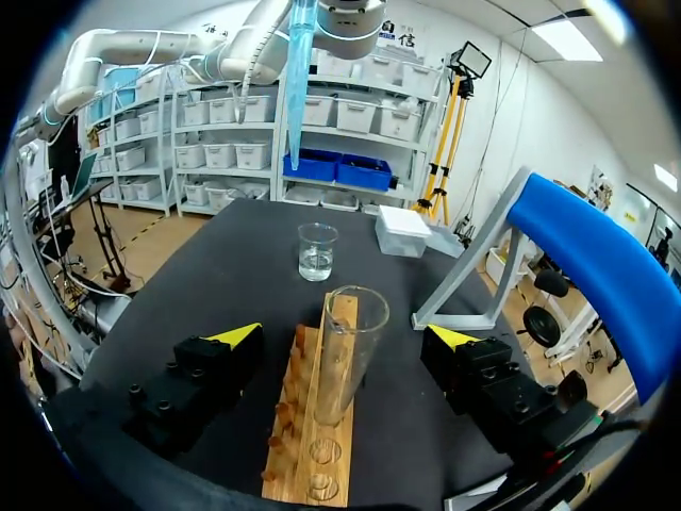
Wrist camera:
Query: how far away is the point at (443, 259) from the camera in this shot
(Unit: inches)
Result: Close to 20.0 in.
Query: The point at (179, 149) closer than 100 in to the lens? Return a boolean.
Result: True
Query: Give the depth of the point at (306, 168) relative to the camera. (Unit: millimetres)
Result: Its depth is about 1638 mm.
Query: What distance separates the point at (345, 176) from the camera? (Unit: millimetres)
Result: The point at (345, 176) sits about 1654 mm away.
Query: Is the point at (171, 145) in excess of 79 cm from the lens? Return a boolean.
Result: True
